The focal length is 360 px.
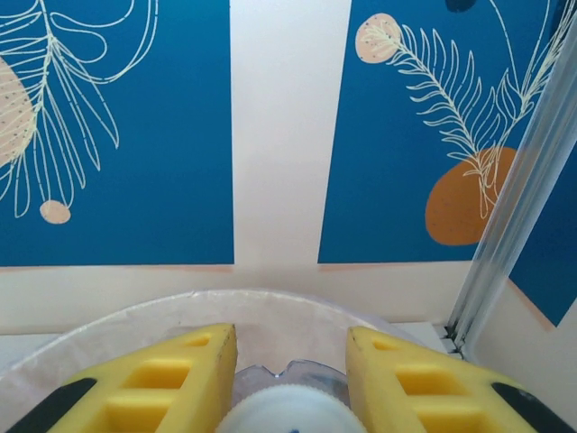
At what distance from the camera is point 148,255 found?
49.9 cm

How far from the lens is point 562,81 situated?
41.1 centimetres

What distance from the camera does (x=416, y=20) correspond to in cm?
37.4

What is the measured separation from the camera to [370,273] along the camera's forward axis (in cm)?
55.5

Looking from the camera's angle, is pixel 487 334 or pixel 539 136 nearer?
pixel 539 136

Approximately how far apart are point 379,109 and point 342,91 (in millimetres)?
51

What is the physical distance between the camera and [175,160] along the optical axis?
16.94 inches

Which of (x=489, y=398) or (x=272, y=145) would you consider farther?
(x=272, y=145)

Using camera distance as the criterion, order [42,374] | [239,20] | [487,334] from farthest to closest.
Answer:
[487,334], [239,20], [42,374]

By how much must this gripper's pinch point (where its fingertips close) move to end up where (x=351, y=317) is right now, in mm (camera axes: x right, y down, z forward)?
(38, 28, 122)

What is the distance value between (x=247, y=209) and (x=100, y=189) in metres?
0.185

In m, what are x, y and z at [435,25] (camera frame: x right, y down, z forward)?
(0.161, -0.206, 0.379)

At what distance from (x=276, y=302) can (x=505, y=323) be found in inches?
18.47

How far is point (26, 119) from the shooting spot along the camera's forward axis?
1.278 feet

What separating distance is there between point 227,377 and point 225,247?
425mm

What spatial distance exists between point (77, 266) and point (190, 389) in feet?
1.702

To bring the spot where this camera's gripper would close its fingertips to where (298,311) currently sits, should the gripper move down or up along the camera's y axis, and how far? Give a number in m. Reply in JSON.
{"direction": "down", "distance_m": 0.027}

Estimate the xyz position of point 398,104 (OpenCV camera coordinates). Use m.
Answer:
(0.134, -0.134, 0.420)

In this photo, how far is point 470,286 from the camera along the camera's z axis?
580mm

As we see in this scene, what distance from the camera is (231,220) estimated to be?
0.481 meters

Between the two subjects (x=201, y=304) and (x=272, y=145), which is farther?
(x=272, y=145)

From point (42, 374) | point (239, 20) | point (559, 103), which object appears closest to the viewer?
point (42, 374)

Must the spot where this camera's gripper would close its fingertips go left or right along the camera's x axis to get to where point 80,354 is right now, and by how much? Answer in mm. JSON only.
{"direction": "left", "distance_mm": 117}

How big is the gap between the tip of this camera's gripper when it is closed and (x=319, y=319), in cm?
13.6

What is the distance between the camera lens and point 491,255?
1.761ft

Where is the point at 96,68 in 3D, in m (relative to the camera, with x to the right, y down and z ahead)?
(-0.200, -0.156, 0.369)

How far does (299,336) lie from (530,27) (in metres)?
0.421
